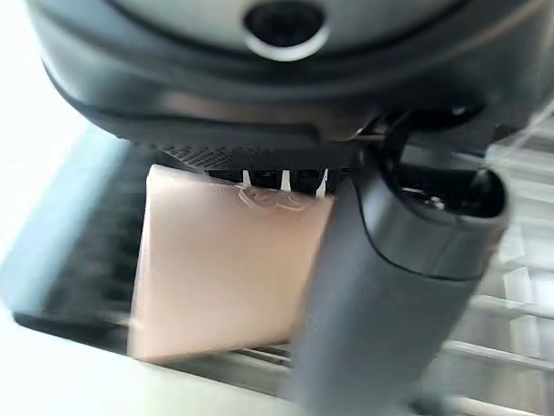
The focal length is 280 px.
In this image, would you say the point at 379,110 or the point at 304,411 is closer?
the point at 379,110

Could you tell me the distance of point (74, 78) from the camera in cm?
5.4

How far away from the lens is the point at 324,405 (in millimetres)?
87

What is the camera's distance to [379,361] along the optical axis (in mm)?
73

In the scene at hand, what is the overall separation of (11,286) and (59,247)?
2.7 centimetres

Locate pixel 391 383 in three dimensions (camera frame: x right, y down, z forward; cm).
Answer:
(3.3, 5.0, 7.6)

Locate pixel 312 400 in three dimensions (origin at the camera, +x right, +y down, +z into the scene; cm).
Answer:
(1.2, 6.3, 8.9)

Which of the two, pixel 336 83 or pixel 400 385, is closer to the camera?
pixel 336 83

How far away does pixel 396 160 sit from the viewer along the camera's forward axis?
0.060 m

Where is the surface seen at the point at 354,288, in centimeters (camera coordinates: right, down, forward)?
(1.9, 2.0, 6.8)

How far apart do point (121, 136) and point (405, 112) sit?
6.3 centimetres

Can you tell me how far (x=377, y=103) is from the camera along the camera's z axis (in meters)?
0.055

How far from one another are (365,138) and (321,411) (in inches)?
3.41

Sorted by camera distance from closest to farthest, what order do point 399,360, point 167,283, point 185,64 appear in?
1. point 185,64
2. point 399,360
3. point 167,283

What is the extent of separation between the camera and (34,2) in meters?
0.045

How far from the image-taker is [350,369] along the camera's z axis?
0.252 ft

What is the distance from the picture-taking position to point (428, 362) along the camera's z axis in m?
0.072

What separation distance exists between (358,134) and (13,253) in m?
0.170

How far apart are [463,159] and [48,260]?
170 millimetres

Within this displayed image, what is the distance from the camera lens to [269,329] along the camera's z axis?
10.8cm

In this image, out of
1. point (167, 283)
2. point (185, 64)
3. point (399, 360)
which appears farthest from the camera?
point (167, 283)

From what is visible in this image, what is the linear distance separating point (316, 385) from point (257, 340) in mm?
31
